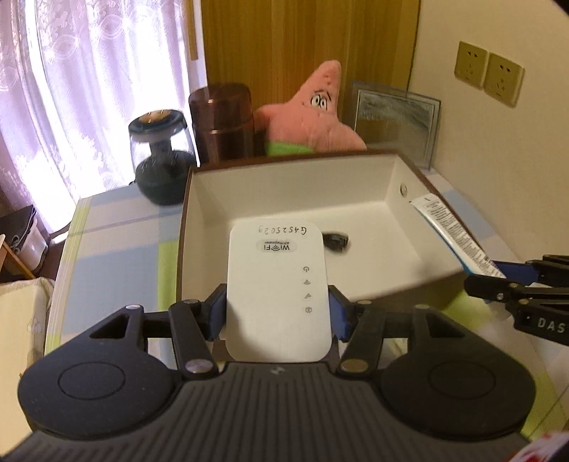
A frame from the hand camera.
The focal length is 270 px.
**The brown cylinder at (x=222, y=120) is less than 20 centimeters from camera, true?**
No

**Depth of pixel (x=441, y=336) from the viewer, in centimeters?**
Roughly 7 centimeters.

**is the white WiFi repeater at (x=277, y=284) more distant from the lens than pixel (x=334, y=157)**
No

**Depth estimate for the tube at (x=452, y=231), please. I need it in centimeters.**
Looks like 19 centimeters.

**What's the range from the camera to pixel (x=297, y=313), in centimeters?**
13 centimeters.

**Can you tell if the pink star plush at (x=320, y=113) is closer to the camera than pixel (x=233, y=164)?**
No

